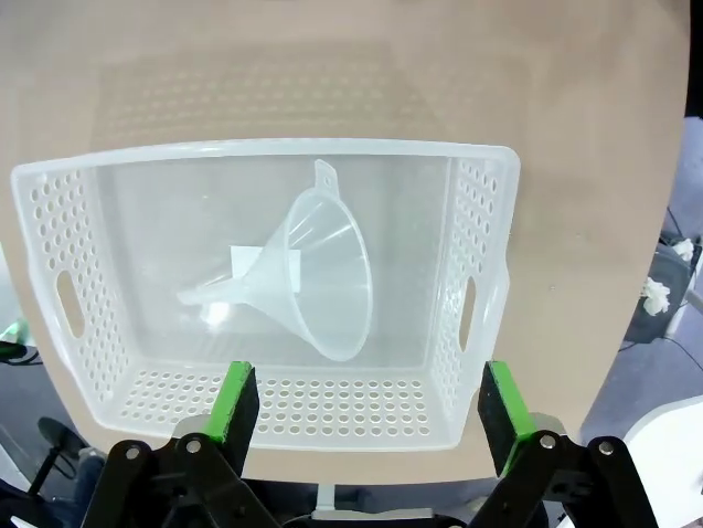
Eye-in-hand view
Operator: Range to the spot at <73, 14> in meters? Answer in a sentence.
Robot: The camera is 0.197 metres from the spot at <73, 14>.
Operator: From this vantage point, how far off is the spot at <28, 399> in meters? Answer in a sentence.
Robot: The depth is 1.480 metres.
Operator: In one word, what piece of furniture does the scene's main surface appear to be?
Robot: Table
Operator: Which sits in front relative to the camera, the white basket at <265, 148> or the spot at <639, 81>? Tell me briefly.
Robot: Looks like the white basket at <265, 148>.
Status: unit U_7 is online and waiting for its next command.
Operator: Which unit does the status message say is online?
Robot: Unit U_7
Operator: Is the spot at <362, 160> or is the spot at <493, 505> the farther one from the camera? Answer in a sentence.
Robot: The spot at <362, 160> is more distant.
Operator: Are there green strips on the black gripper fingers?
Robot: Yes, each of the two black fingers has a bright green strip.
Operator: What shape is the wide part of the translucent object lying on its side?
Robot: It is shaped like a cone.
